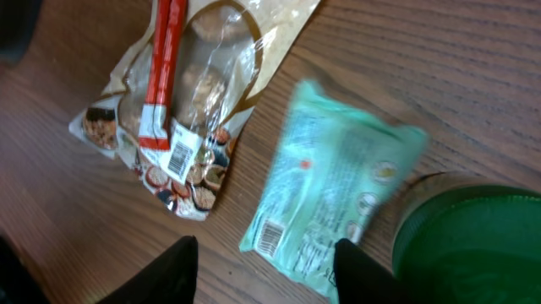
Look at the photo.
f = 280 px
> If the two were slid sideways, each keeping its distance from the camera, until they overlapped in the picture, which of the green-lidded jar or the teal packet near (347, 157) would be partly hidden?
the teal packet
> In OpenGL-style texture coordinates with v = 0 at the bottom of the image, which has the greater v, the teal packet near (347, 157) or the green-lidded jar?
the teal packet
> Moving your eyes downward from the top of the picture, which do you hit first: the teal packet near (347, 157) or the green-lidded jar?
the teal packet
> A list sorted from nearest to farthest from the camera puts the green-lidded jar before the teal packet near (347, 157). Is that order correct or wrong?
correct
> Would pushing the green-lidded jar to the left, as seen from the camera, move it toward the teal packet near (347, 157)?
yes
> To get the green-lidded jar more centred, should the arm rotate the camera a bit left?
no
